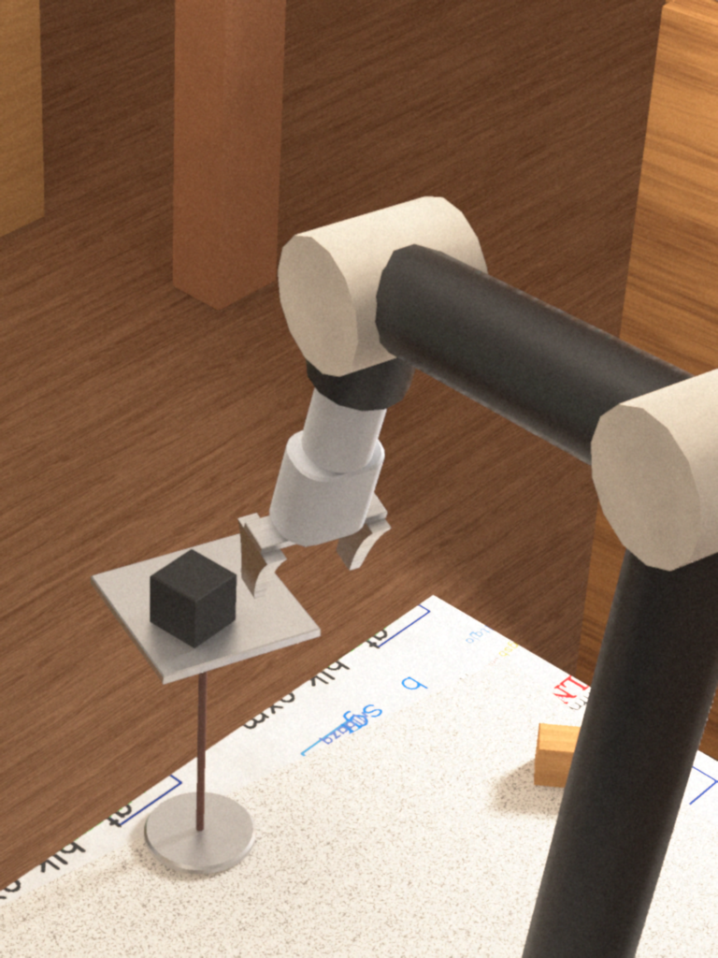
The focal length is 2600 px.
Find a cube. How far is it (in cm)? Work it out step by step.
Pixel: (193, 598)
Edge pixels: (171, 634), (214, 561)
Span in the image = √((214 − 171)² + (634 − 561)²) = 85 px
Actual span ≈ 5.9 cm
Distance = focal length × actual span ÷ span in the image = 2600 × 5.9 ÷ 85 = 180.5 cm
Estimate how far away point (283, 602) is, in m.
1.832
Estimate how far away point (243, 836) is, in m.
1.953
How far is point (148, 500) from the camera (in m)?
3.307
